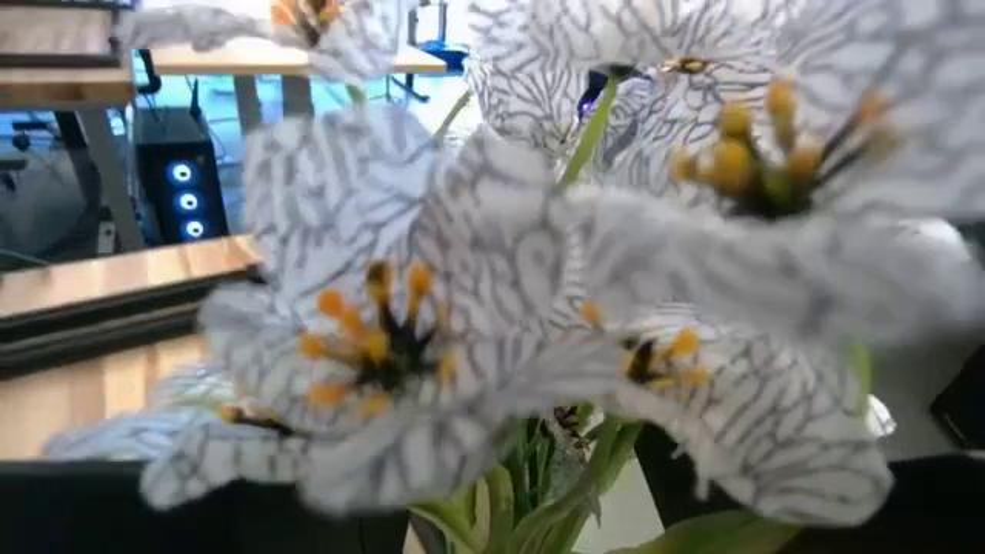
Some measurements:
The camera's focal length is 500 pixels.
Q: displacement to the long leaf at (710, 528), fingertip origin, gripper axes
Answer in meters. Positive means right and down and forward.
A: (+0.022, +0.005, -0.040)
